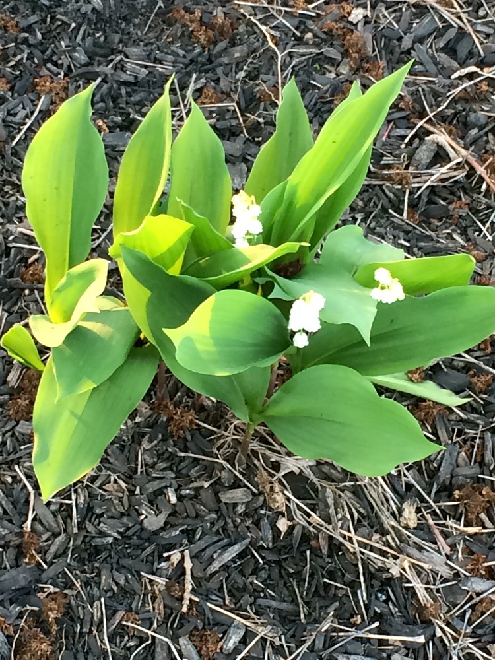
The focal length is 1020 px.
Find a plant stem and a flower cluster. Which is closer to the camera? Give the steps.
Plant stem: pixel (245, 444), depth: about 73.4 cm
Flower cluster: pixel (245, 218), depth: about 58.9 cm
Depths: 58.9 < 73.4
Closer to the camera: flower cluster
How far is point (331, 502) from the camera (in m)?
0.748
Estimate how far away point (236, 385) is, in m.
0.668
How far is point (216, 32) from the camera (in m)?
0.915
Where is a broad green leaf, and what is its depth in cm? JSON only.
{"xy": [66, 186], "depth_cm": 66.3}
